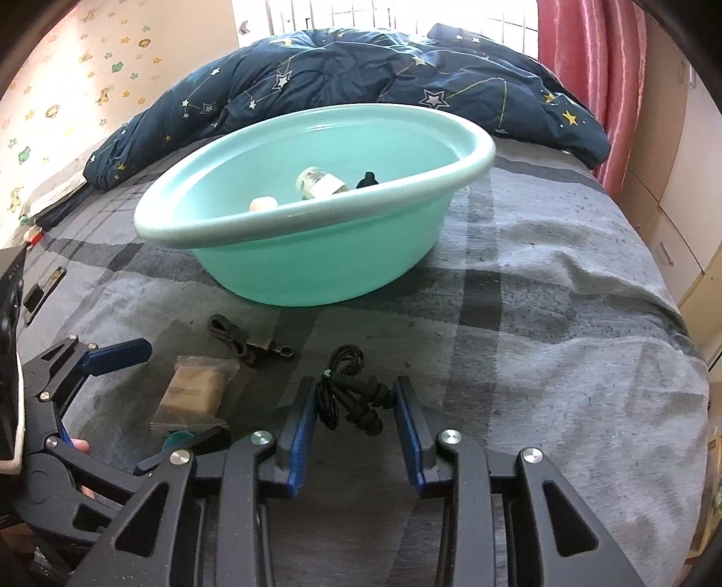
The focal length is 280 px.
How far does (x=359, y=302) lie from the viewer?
18.2 centimetres

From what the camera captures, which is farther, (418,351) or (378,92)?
(378,92)

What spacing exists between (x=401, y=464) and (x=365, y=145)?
29.4cm

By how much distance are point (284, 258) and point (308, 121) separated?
23.3 centimetres

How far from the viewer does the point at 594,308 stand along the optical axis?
154 mm

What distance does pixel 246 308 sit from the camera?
19.2cm

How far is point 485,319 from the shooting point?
16.4 centimetres

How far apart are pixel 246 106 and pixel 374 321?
0.668 m

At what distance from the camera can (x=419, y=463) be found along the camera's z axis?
0.071 meters

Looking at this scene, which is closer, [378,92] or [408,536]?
[408,536]

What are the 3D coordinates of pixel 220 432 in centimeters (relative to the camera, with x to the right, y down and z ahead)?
(-6.5, 5.7, 11.3)

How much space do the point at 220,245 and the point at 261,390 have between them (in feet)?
0.298

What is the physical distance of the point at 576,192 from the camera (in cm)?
26.0

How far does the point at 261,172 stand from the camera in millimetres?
267

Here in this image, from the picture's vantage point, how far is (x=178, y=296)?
20.8cm

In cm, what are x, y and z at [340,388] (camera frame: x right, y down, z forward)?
(-0.7, 3.2, 11.5)

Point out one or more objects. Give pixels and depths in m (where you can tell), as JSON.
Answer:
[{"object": "red curtain", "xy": [582, 59]}, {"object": "grey plaid bedsheet", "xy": [564, 343], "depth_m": 0.144}]

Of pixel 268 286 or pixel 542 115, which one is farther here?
pixel 542 115
